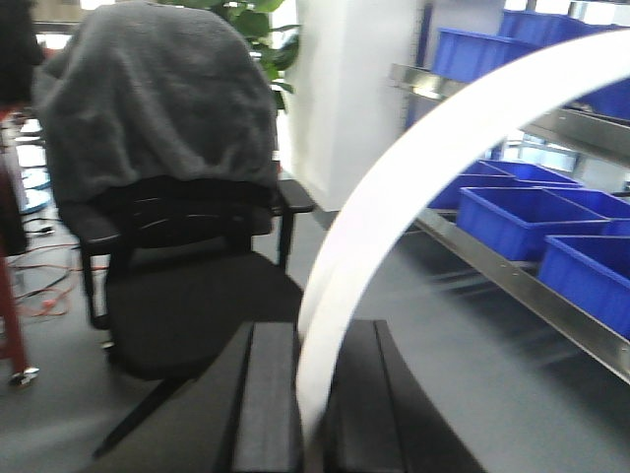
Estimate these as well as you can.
<question>Compute the depth of the white curved PVC pipe near x=463, y=122 in camera coordinates.</question>
<answer>0.08 m</answer>
<question>How far is pixel x=201, y=59 from me, looking through this camera?</question>
<answer>1.32 m</answer>
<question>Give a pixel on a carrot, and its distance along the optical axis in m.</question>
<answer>Carrot not found</answer>
<question>Is the gap between the camera and pixel x=511, y=415 smaller than 3 m? Yes or no?</question>
<answer>Yes</answer>
